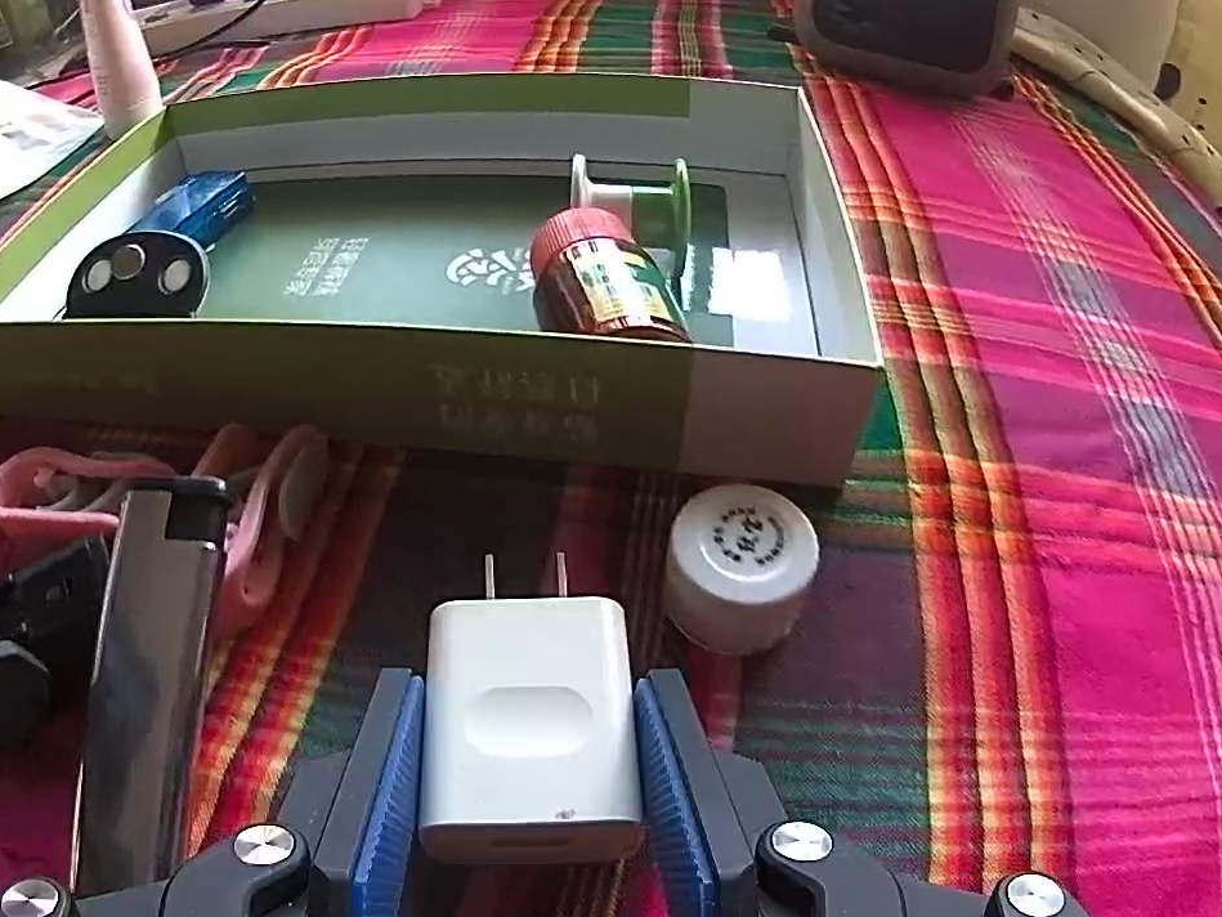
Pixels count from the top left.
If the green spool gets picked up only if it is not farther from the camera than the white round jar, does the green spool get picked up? No
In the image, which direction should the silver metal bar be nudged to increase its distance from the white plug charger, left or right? Left
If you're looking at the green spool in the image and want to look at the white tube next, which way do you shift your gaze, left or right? Left
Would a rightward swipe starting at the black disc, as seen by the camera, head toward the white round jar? Yes
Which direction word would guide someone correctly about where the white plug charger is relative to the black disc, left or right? Right
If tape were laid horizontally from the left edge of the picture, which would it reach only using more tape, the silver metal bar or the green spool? The green spool
